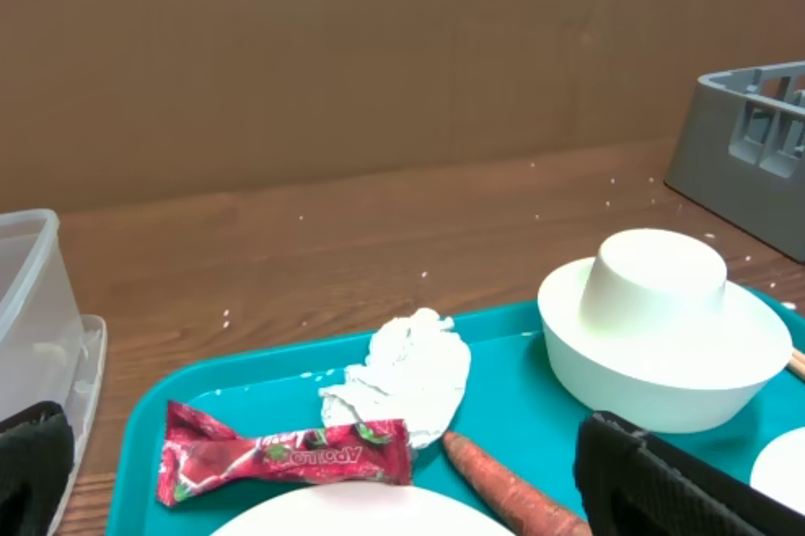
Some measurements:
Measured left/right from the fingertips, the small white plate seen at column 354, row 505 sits 1.4 centimeters right.
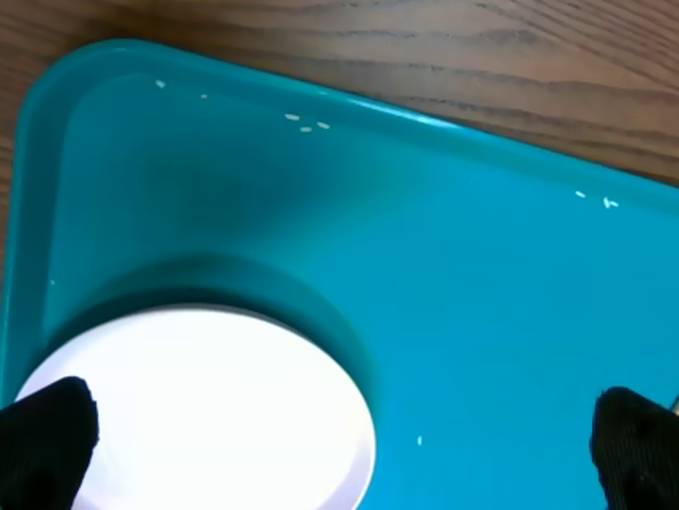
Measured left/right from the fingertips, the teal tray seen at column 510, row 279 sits 8.8 centimeters right.
